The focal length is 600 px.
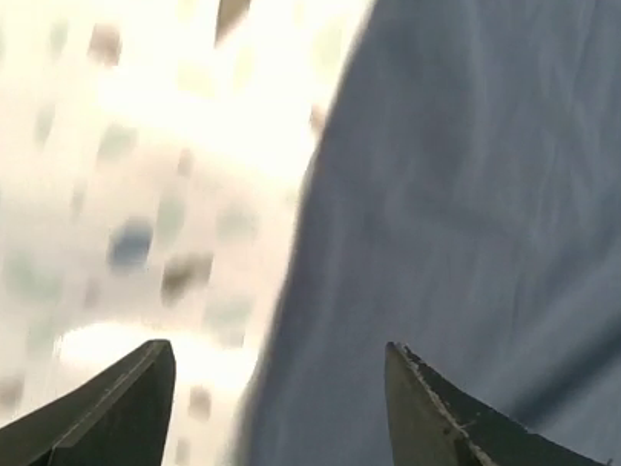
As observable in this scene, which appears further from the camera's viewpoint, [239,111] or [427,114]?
[427,114]

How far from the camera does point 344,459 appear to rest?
0.253m

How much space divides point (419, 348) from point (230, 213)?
10.5 centimetres

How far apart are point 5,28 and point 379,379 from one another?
0.188 metres

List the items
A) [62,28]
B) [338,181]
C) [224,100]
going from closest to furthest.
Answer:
1. [62,28]
2. [224,100]
3. [338,181]

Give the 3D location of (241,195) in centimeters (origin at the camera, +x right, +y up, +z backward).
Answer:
(-2.5, 1.3, -21.6)

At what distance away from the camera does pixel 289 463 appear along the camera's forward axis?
0.797 feet

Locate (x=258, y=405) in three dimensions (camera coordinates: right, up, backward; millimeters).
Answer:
(-20, -68, -233)

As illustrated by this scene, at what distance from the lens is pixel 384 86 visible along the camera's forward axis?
0.231m

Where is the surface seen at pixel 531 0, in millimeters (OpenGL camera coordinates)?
(93, 97, -252)

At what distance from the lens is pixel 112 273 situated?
0.665 ft

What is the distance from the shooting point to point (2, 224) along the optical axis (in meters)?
0.187

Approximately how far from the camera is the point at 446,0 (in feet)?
0.775

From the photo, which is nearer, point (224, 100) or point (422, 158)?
point (224, 100)

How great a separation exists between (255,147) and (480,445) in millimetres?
152

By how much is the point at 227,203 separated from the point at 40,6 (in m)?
0.084

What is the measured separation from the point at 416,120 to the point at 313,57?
0.050m

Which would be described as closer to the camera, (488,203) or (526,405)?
(488,203)

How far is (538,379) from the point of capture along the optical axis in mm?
292

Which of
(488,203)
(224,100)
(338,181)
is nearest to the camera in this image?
(224,100)

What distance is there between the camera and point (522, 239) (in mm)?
272

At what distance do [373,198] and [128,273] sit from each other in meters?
0.097

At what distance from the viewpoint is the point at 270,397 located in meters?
0.234
